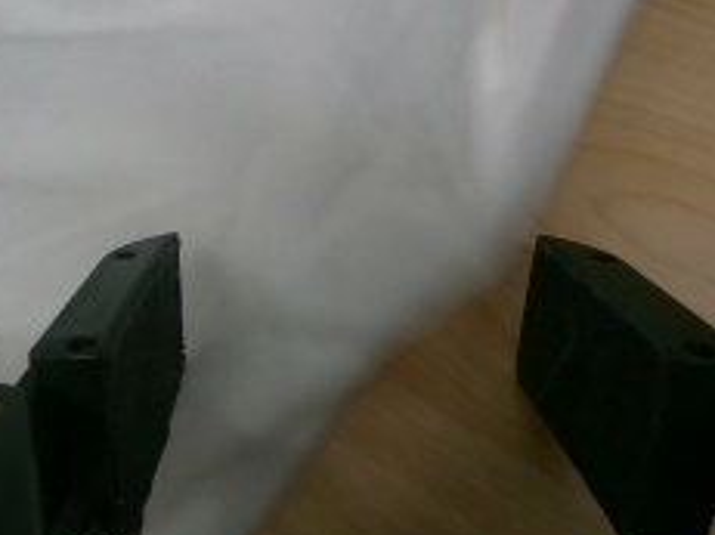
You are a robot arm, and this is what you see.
Estimate the camera's range to the surface at (307, 168).
1. 57.5 cm
2. 28.6 cm
3. 14.2 cm
4. 115.8 cm
Answer: 3
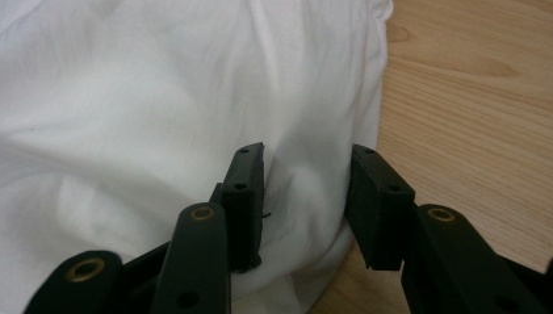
Estimate the camera's range to the surface at (93, 143).
1. 11.7 cm
2. 20.8 cm
Answer: 1
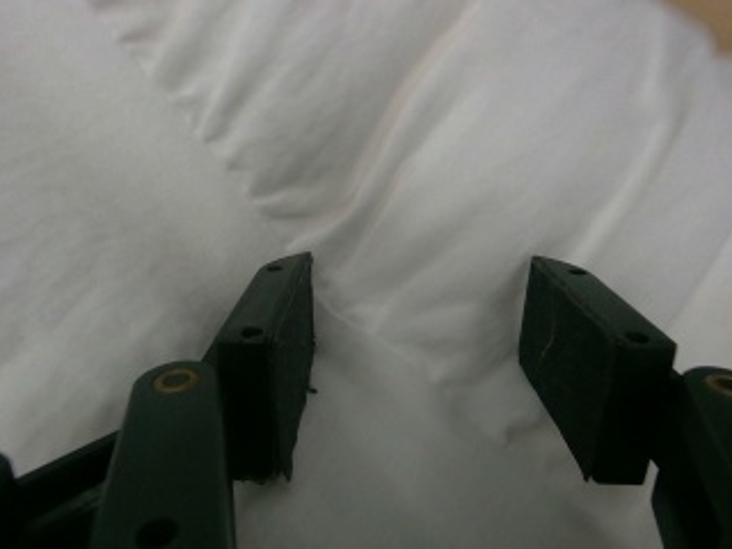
Estimate the camera's range to the surface at (351, 367).
1. 61.9 cm
2. 12.1 cm
3. 20.8 cm
4. 35.9 cm
Answer: 2
